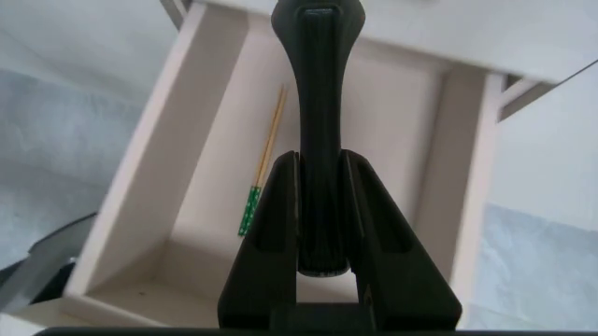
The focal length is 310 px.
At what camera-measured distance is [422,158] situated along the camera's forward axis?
0.456 meters

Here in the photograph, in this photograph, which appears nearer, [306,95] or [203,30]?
[306,95]

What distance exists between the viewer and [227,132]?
1.508 feet

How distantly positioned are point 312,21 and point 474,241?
0.279 meters

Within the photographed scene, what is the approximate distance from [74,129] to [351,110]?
894 millimetres

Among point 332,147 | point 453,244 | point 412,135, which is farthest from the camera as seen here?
point 412,135

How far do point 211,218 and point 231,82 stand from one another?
21.1 centimetres

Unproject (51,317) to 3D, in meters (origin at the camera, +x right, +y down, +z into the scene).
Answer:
(-0.219, 0.136, 0.269)

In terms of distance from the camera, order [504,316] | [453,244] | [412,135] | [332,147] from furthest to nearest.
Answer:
1. [504,316]
2. [412,135]
3. [453,244]
4. [332,147]

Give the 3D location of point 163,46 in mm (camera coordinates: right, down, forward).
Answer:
(-189, -171, 430)

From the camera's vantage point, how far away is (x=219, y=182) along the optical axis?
0.444 m

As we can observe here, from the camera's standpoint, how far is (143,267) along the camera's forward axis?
1.242 feet

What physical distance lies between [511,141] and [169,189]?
1.539ft

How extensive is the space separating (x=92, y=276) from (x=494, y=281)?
868 mm

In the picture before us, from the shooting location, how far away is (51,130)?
3.052ft

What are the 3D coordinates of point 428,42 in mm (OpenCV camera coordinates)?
(125, -117, 286)

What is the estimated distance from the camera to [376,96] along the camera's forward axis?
1.582 feet

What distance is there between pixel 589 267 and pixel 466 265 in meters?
0.774

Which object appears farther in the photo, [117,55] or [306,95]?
[117,55]

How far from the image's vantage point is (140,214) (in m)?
0.342

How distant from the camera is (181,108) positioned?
0.363m

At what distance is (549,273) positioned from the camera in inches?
30.38

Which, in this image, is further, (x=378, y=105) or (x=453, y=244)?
(x=378, y=105)
